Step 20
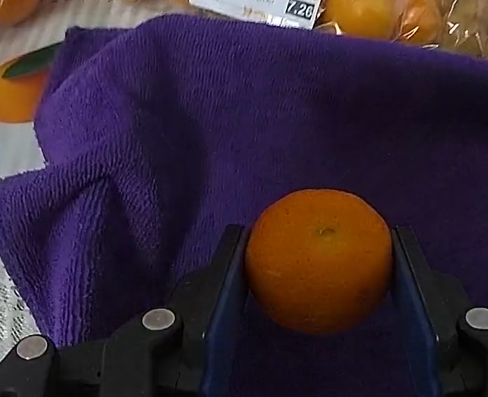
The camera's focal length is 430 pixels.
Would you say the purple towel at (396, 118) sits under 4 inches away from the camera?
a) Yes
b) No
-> b) No
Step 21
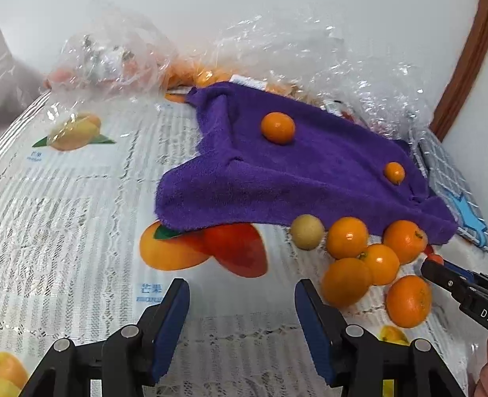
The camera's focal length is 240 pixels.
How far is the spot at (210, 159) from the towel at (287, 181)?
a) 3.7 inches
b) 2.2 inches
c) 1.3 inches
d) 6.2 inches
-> b) 2.2 inches
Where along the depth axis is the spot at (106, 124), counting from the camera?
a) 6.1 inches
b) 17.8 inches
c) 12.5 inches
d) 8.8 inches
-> d) 8.8 inches
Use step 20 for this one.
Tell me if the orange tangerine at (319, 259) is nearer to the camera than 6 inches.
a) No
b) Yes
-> b) Yes
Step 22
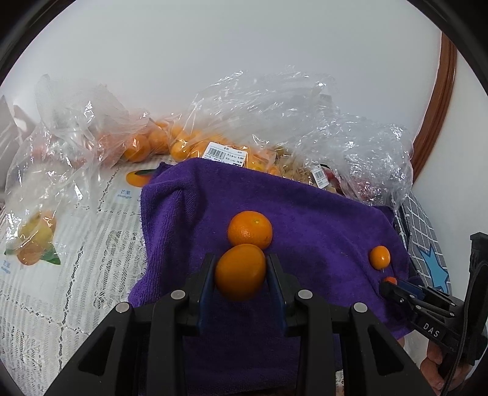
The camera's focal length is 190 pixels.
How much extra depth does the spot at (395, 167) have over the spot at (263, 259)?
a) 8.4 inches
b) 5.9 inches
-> b) 5.9 inches
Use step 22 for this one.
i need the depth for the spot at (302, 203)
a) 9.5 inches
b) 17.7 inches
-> a) 9.5 inches
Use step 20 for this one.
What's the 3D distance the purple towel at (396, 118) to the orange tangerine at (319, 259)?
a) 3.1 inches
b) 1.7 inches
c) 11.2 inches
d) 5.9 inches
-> a) 3.1 inches
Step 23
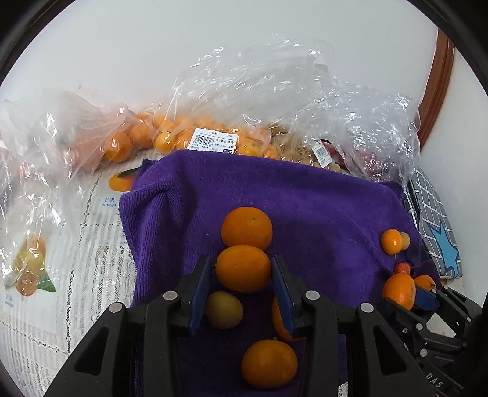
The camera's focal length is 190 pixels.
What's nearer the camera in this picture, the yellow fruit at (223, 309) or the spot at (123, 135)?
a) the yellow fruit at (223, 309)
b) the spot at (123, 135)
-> a) the yellow fruit at (223, 309)
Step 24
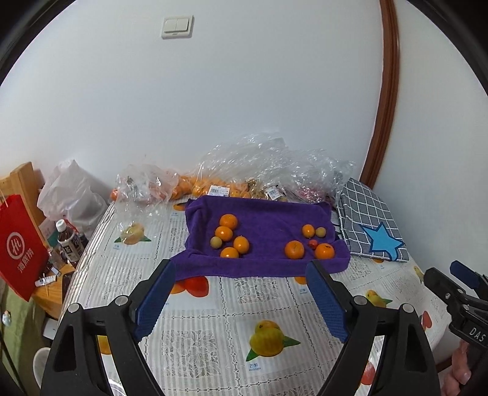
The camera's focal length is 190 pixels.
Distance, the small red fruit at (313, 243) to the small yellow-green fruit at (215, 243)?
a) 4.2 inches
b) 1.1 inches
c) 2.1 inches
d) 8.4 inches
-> d) 8.4 inches
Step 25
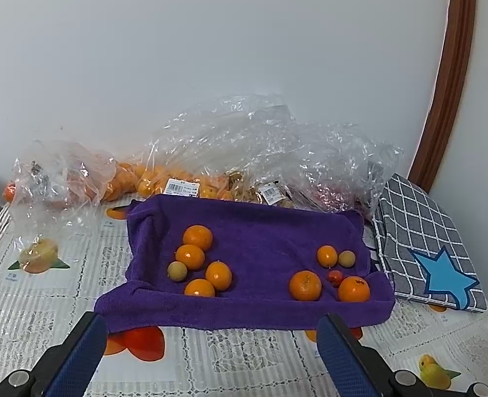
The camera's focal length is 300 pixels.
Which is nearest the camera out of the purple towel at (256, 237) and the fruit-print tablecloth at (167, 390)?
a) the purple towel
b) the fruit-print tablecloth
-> b) the fruit-print tablecloth
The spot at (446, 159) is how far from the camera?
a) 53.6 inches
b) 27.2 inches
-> b) 27.2 inches
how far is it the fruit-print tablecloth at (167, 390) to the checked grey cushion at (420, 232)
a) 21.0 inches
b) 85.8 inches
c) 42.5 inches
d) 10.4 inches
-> a) 21.0 inches
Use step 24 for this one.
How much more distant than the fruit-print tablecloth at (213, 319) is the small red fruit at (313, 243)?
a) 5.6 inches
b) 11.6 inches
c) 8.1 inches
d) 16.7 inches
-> a) 5.6 inches
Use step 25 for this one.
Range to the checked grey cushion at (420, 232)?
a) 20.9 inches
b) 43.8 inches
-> a) 20.9 inches
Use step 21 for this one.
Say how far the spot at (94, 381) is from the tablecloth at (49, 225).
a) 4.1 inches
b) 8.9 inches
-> a) 4.1 inches
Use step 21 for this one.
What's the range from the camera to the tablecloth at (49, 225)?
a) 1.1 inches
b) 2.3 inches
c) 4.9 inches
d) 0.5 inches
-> c) 4.9 inches
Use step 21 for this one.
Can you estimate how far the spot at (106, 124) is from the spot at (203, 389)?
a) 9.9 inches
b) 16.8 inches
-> a) 9.9 inches
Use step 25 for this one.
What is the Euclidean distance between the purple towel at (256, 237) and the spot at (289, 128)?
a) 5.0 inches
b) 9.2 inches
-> b) 9.2 inches
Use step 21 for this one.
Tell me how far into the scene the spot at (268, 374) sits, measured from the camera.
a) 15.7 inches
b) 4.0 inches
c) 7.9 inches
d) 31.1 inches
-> b) 4.0 inches
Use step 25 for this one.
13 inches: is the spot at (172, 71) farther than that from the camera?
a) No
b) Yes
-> b) Yes
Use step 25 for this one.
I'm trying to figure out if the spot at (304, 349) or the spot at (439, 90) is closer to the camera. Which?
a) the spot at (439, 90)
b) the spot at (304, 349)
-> b) the spot at (304, 349)
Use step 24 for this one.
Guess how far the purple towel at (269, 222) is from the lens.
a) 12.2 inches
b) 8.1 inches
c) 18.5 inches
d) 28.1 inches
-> c) 18.5 inches
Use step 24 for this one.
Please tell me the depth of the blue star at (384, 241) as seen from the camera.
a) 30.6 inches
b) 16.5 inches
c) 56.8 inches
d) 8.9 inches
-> b) 16.5 inches
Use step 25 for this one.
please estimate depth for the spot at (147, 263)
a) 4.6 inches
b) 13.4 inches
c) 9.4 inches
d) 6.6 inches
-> b) 13.4 inches
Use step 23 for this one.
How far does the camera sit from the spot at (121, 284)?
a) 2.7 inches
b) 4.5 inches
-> b) 4.5 inches
